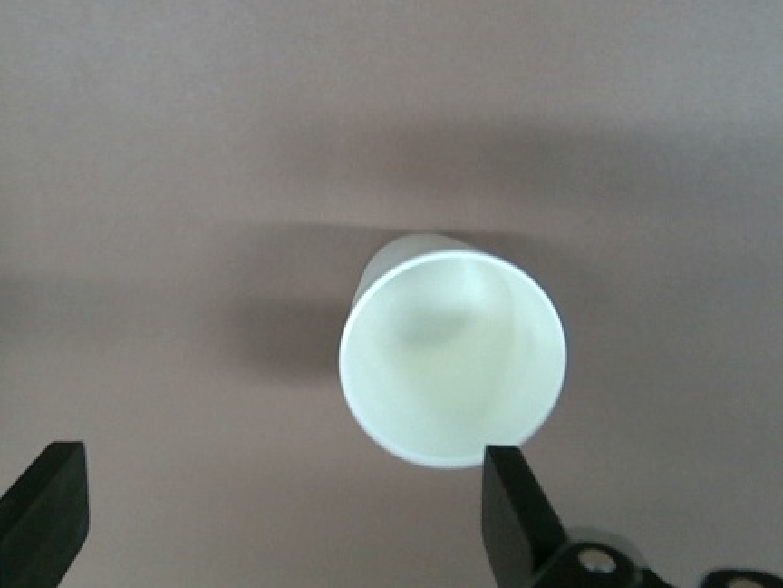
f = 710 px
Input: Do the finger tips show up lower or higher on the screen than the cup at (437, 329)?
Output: Lower.
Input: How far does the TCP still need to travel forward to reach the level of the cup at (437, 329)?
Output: 6.0 inches.
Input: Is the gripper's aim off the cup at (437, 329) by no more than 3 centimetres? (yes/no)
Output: No.
